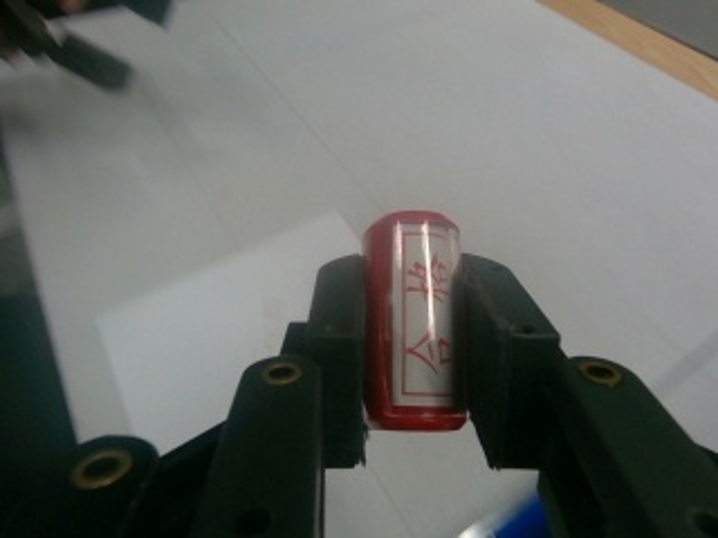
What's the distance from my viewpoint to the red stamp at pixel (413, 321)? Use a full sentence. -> The red stamp at pixel (413, 321) is at a depth of 4 in.
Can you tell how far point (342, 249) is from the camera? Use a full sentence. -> Relative to the camera, point (342, 249) sits at a depth of 11 in.
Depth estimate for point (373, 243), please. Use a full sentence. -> From the lens, point (373, 243) is about 4 in away.
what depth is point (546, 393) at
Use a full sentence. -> The camera depth at point (546, 393) is 3 in.
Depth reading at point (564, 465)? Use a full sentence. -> Point (564, 465) lies at roughly 3 in from the camera.
